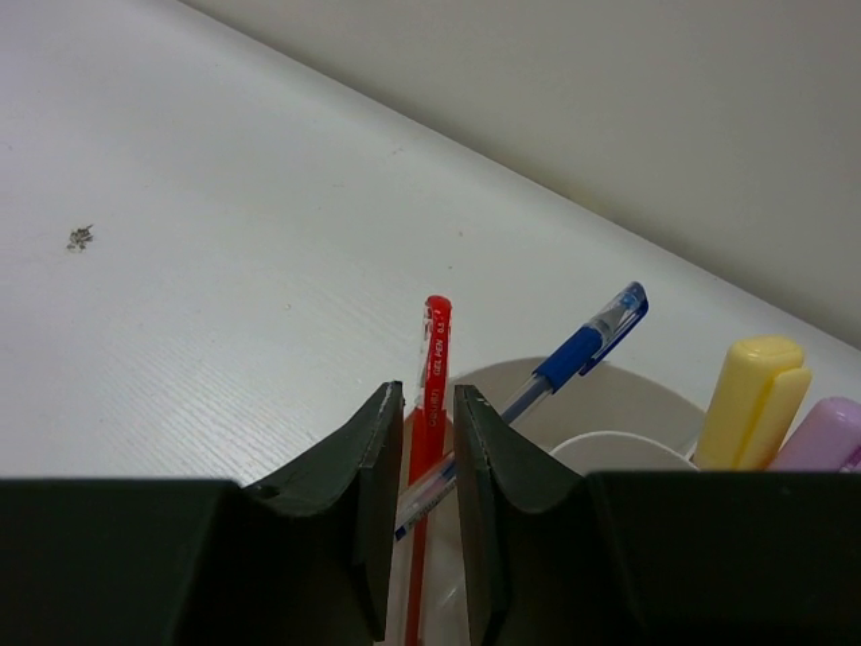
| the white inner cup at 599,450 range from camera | 16.0 centimeters. |
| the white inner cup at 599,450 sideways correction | Right by 5.2 centimeters. |
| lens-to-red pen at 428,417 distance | 15.9 centimeters. |
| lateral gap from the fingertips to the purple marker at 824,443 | Right by 11.1 centimeters. |
